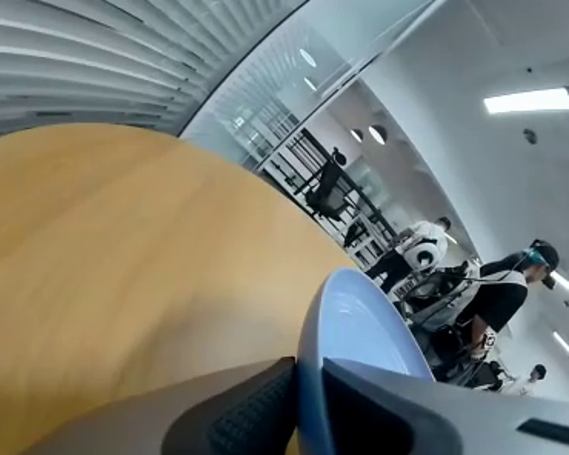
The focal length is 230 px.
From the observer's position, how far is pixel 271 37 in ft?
1.41

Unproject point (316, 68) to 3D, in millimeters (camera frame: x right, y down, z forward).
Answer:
(132, -718, 937)

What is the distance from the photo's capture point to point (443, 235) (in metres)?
2.35

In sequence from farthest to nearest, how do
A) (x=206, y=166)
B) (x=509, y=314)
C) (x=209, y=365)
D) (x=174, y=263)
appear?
1. (x=509, y=314)
2. (x=206, y=166)
3. (x=174, y=263)
4. (x=209, y=365)

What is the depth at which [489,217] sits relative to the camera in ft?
11.48

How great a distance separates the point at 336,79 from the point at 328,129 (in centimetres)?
585.2

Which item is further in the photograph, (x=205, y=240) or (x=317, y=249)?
(x=317, y=249)

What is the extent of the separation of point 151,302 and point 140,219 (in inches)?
3.48

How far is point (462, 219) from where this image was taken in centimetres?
357.6

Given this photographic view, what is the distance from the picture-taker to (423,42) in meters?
2.66

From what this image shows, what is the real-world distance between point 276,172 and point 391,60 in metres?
2.48

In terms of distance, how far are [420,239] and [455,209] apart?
6.360 ft

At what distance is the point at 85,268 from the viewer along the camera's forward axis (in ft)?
0.44

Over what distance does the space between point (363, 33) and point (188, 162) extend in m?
1.13

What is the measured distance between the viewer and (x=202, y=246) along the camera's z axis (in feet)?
0.83

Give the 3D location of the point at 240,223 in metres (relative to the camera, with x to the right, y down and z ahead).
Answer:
(-0.068, -0.006, 0.361)

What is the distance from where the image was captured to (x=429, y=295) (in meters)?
0.98

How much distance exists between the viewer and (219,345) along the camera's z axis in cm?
17.7

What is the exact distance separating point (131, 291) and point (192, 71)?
1.373 ft

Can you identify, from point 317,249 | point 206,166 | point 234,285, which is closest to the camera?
point 234,285

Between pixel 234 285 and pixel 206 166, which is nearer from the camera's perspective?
pixel 234 285

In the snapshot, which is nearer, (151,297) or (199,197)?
(151,297)

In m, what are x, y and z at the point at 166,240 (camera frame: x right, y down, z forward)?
(-0.116, 0.012, 0.216)
